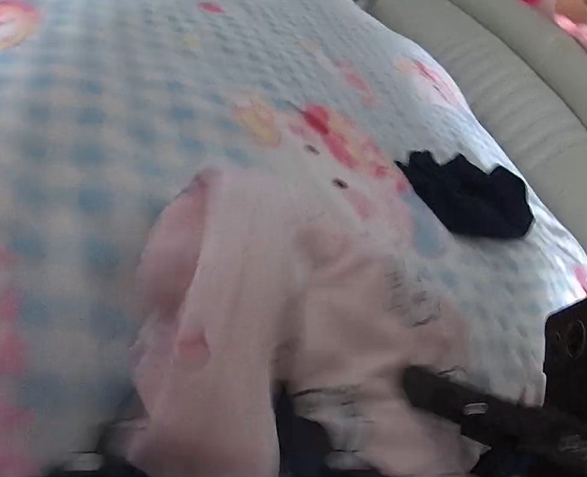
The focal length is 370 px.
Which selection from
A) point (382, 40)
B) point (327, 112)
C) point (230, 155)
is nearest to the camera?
point (230, 155)

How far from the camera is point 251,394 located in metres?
0.092

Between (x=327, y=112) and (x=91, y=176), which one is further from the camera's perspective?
(x=327, y=112)

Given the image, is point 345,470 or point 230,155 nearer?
point 345,470

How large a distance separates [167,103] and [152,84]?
0.076 ft

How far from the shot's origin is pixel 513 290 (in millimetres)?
376

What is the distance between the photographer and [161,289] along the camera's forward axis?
107mm

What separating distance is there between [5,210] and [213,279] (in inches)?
3.49

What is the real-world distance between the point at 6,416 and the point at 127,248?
0.080 meters

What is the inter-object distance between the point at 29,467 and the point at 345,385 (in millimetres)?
111

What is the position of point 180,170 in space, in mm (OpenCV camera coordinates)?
(-56, -36, 181)

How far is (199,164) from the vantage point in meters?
0.194

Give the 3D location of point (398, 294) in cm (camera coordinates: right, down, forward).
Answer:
(4.8, 2.3, 16.0)

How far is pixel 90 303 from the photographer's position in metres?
0.113

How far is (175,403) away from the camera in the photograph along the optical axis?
0.265 ft

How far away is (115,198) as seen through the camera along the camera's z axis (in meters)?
0.146

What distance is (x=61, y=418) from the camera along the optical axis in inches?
3.36

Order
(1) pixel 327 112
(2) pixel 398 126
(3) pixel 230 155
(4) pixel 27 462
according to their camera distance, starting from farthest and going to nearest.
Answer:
(2) pixel 398 126 > (1) pixel 327 112 > (3) pixel 230 155 > (4) pixel 27 462

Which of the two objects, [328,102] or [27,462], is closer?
[27,462]

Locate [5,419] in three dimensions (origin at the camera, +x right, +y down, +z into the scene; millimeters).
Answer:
(-82, 51, 73)

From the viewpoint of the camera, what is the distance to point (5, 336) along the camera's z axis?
0.087 m

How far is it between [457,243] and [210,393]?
321 millimetres
